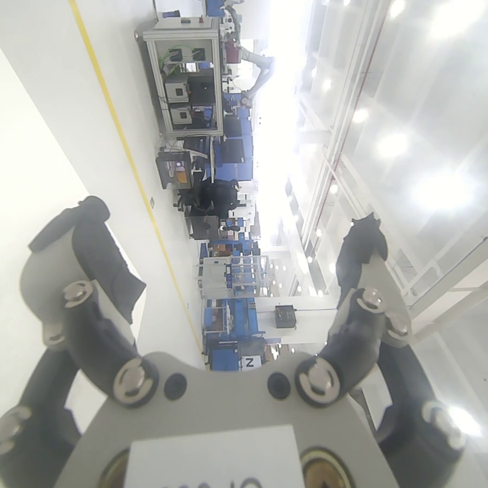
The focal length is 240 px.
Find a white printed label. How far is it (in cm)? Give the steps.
Location: (253, 465)
Opposite edges: (128, 463), (299, 463)
Size in the image = 299 - 128 = 171 px
Physical size ~ 3.4 cm
Depth = focal length * physical size / size in the image = 240 * 3.4 / 171 = 4.8 cm
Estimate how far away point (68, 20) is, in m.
1.588
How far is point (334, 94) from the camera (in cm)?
677.4
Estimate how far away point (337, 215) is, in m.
7.382
